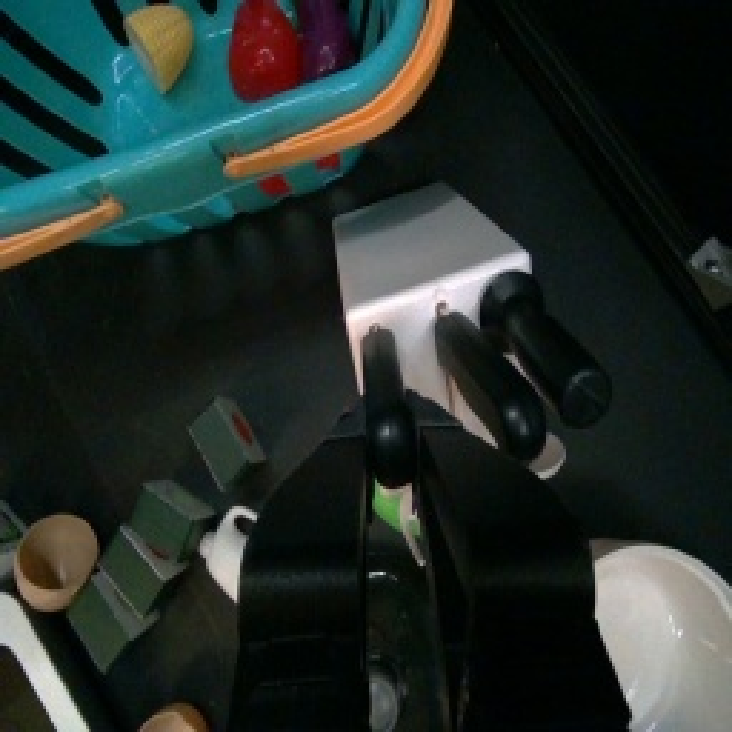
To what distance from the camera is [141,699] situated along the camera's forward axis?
1.013ft

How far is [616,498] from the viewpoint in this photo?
0.300 metres

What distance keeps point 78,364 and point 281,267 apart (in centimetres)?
16.5

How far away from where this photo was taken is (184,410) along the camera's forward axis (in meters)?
0.329

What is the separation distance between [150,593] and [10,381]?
0.585ft

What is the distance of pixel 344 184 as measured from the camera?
339 millimetres

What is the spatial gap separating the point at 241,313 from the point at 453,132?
0.189 meters

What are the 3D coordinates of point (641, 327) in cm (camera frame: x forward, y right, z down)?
(31.2, 19.1, -1.9)

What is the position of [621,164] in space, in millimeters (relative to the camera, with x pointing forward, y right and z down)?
(307, 175, -103)

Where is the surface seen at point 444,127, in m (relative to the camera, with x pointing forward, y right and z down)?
(0.340, 0.058, -0.135)

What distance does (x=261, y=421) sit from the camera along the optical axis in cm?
32.4

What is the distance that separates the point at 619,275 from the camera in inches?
12.49

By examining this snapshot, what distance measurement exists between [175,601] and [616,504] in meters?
0.308

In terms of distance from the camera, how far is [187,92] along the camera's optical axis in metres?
0.348

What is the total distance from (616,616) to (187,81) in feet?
1.369

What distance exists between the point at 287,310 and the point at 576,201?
22.0cm

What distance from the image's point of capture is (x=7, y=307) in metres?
0.348

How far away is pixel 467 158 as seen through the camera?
1.101ft
